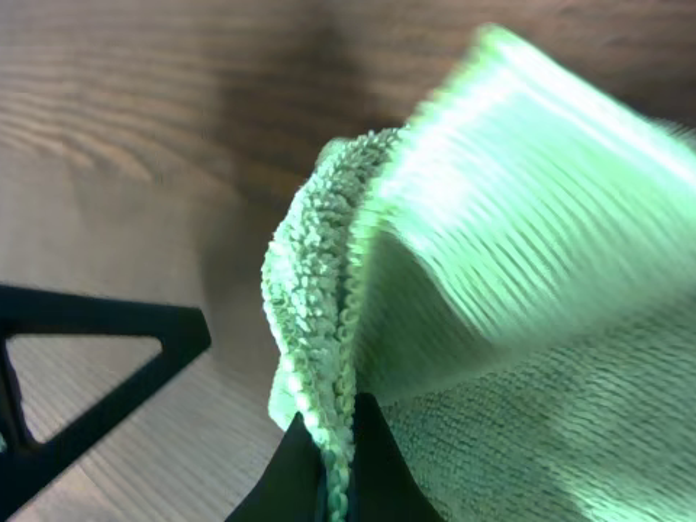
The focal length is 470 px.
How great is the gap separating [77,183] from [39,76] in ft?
0.35

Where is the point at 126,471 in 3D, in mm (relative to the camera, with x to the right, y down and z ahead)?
(-122, 117, 255)

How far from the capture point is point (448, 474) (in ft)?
0.51

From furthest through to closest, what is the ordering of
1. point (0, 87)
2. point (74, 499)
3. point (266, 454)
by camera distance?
point (0, 87) > point (74, 499) > point (266, 454)

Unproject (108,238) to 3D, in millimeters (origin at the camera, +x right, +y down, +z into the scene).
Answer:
(-146, -14, 282)

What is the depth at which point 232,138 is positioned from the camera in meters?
0.23

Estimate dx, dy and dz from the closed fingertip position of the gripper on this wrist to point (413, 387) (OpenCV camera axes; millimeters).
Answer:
(25, 9, 67)

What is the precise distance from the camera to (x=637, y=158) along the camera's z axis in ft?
0.48

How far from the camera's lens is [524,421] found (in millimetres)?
148

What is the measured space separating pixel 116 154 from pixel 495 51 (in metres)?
0.23

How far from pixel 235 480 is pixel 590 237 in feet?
0.60

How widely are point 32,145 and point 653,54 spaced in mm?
381

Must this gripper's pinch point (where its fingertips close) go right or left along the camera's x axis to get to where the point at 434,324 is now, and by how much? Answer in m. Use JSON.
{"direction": "right", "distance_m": 0.031}

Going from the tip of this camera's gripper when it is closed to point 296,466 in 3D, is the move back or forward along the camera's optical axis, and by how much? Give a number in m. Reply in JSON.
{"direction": "back", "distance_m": 0.030}

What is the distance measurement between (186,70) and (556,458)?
0.25 metres

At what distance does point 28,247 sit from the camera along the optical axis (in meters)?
0.33

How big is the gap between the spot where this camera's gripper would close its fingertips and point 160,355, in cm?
8.1

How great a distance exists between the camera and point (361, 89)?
200mm

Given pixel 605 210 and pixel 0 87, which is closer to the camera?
pixel 605 210

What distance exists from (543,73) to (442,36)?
0.04m

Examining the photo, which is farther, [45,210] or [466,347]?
[45,210]

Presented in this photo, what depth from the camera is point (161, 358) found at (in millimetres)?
151

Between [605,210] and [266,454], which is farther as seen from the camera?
[266,454]

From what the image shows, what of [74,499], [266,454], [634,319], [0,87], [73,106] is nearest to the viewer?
[634,319]

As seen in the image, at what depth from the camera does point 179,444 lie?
23.6 cm

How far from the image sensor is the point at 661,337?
0.14m

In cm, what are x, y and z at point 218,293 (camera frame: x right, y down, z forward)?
(-6.4, 1.6, 23.2)
